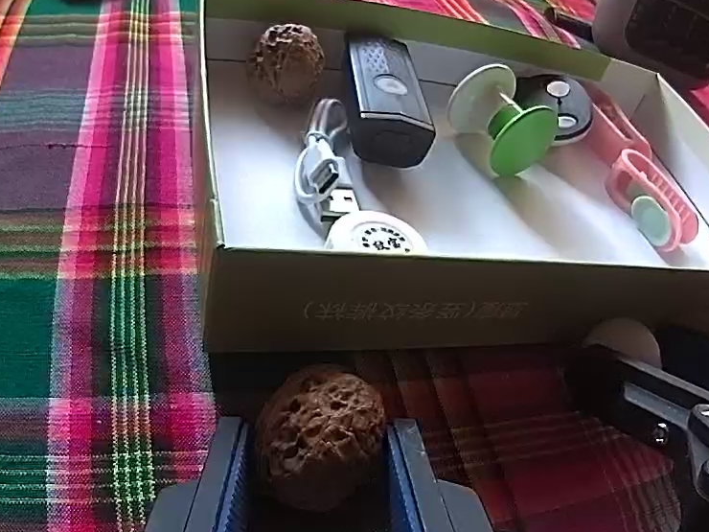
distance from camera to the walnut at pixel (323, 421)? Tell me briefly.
11.2 centimeters, roughly.
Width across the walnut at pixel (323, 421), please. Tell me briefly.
2.6 centimeters
